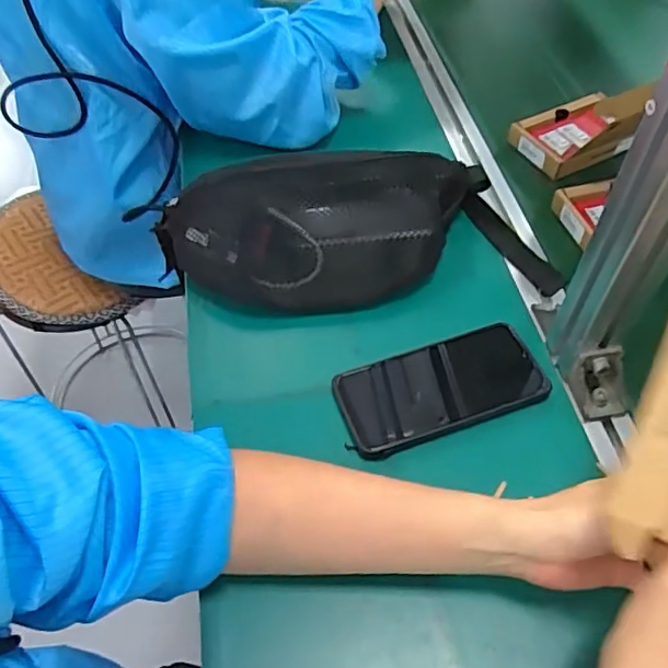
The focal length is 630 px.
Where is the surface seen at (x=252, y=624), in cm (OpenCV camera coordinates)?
(-5.3, 18.8, 40.6)

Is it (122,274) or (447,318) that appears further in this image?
(122,274)

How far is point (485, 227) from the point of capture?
622 mm

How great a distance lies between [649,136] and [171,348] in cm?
126.9

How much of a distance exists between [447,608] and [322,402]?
176 mm

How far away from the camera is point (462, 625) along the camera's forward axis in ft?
1.33

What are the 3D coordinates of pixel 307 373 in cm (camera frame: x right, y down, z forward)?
(-2.2, 3.3, 52.0)

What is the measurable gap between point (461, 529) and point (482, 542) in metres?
0.01

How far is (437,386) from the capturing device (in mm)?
505

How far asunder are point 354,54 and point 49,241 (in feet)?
1.80

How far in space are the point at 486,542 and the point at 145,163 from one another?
0.56 metres

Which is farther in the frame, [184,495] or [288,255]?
[288,255]

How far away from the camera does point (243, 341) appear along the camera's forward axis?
55.0cm

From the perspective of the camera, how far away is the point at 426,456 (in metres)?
0.47

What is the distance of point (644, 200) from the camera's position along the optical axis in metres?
0.38

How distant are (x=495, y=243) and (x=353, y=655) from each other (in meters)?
0.39

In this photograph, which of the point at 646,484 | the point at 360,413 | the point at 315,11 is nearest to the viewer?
the point at 646,484

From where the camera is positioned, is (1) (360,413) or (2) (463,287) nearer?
(1) (360,413)

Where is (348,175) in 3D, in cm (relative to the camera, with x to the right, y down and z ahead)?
(1.3, -13.6, 53.8)

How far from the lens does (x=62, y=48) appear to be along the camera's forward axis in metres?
0.61

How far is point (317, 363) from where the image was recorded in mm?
524

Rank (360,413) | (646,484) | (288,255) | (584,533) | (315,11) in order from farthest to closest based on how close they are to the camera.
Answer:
(315,11)
(288,255)
(360,413)
(584,533)
(646,484)

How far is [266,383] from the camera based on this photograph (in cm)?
52.0
